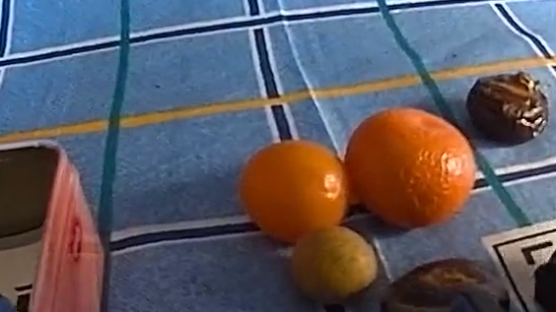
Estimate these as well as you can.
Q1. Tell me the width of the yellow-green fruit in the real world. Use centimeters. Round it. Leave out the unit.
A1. 3

